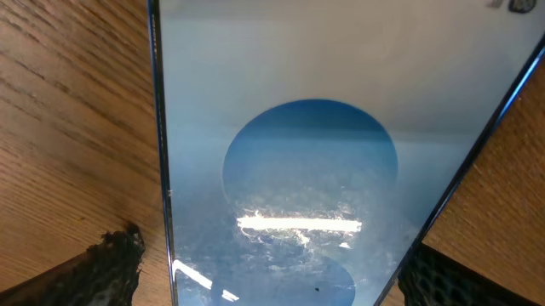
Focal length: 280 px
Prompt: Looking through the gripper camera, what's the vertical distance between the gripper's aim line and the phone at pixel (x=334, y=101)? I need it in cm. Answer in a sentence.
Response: In the eye-in-hand camera, the up/down gap between the gripper's aim and the phone is 5.4 cm up.

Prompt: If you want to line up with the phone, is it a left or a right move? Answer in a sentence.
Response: Relative to the gripper, the phone is on the right.

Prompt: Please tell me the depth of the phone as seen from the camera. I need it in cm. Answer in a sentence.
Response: The z-distance from the camera to the phone is 6.6 cm.

